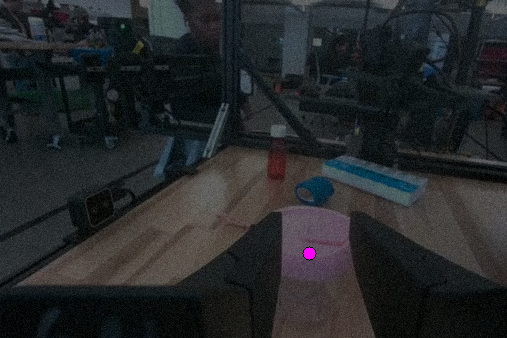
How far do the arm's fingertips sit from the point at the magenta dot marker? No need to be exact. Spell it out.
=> six inches
